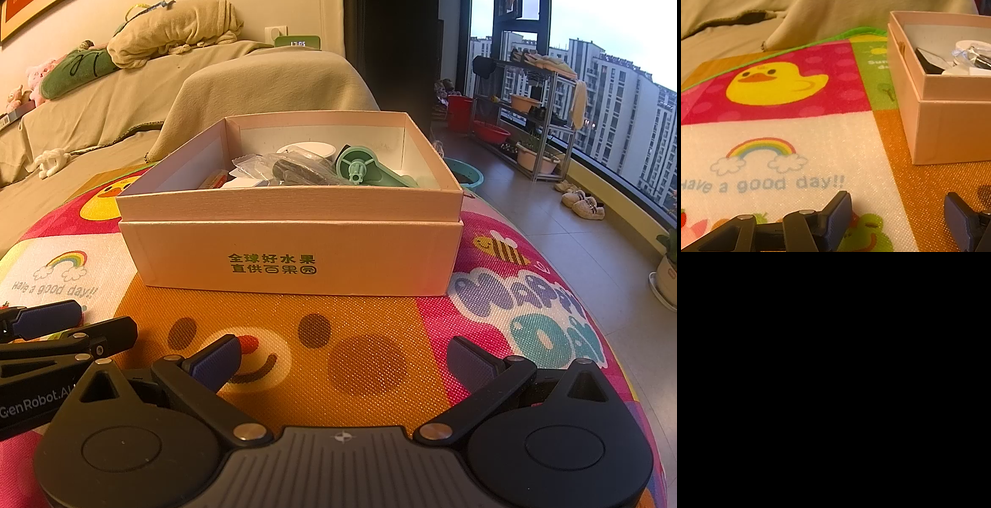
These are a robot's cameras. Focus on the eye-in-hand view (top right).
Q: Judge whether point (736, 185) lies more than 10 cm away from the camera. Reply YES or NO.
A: YES
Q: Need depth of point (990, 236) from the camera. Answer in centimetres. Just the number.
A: 7.3
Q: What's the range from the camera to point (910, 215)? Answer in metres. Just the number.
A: 0.158
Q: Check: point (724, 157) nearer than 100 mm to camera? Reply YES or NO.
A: NO
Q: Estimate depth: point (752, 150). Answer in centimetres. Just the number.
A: 22.2
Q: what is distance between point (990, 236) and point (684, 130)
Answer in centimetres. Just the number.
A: 27.0
